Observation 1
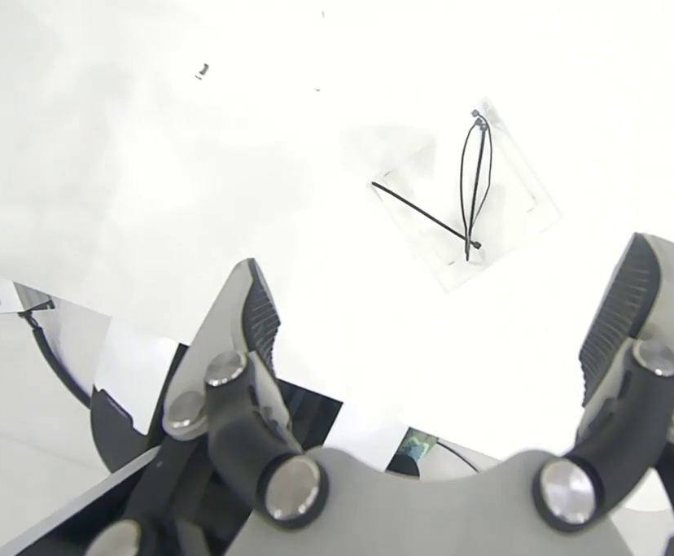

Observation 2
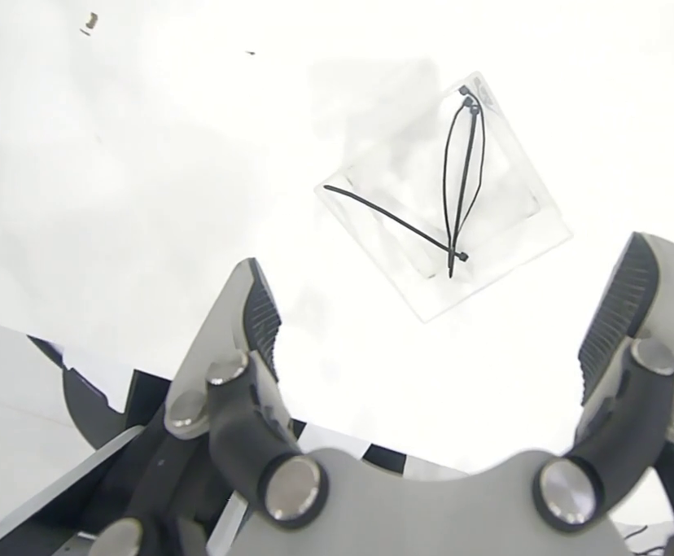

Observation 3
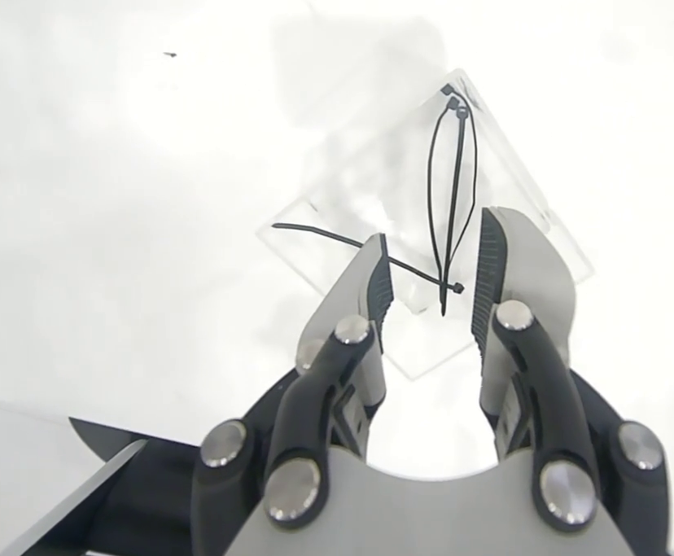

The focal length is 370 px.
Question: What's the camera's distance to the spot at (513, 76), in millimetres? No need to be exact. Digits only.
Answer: 126

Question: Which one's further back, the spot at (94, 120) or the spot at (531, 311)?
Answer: spot at (94, 120)

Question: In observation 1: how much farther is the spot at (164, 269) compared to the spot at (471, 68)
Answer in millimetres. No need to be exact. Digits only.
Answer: 118

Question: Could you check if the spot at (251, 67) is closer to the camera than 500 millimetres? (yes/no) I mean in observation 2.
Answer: yes

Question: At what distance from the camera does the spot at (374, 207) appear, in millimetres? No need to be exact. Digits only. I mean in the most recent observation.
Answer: 172

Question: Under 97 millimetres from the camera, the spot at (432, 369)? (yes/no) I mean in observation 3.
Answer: no

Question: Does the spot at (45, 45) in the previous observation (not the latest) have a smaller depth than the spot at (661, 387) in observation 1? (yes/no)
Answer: no

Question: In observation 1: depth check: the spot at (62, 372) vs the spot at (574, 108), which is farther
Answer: spot at (62, 372)

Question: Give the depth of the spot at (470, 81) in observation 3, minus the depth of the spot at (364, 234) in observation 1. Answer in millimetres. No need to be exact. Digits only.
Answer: -148

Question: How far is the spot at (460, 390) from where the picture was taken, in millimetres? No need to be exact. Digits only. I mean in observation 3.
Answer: 222

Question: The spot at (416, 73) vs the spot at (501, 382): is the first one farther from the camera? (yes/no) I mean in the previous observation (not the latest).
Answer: no

